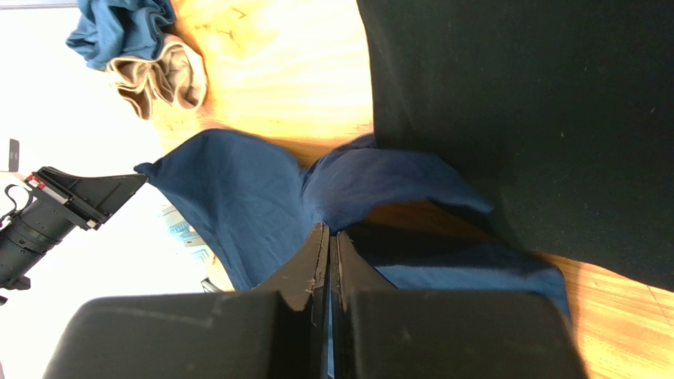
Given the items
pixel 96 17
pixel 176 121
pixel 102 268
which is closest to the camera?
pixel 96 17

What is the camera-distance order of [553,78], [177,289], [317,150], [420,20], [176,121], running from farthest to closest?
[177,289]
[176,121]
[317,150]
[420,20]
[553,78]

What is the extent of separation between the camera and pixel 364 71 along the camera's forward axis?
11.54 inches

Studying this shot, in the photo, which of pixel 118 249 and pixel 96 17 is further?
pixel 118 249

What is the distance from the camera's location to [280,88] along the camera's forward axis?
0.38m

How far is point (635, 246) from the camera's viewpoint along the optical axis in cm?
14.2

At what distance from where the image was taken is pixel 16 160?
433 mm

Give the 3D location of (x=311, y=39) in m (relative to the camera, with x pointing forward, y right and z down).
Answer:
(0.323, -0.021, -0.142)

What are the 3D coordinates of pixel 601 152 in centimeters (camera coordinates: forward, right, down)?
(13.1, 10.5, -1.4)

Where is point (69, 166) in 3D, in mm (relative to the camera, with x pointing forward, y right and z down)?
(725, -568, -47)

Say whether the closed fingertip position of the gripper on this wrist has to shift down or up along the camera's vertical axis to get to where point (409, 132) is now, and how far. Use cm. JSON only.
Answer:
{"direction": "up", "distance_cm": 5.0}

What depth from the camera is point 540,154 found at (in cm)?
14.9

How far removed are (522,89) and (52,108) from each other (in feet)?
2.84

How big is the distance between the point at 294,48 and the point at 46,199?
1.201 ft

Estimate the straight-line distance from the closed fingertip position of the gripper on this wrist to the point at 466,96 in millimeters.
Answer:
89

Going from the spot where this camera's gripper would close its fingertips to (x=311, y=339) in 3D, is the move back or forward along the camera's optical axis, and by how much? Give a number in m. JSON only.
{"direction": "back", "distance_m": 0.096}

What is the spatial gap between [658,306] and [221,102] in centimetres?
49.9

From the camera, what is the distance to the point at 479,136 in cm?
16.7

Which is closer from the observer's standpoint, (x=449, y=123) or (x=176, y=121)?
(x=449, y=123)

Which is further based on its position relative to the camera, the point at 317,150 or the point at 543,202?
the point at 317,150

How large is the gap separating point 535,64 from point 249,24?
1.088 ft

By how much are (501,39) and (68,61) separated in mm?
858

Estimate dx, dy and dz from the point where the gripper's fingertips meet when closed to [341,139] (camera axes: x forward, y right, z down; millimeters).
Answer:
(197, 9, -67)

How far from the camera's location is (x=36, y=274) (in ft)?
2.35

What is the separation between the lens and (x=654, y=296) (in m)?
0.20

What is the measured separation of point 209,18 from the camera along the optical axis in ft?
1.41
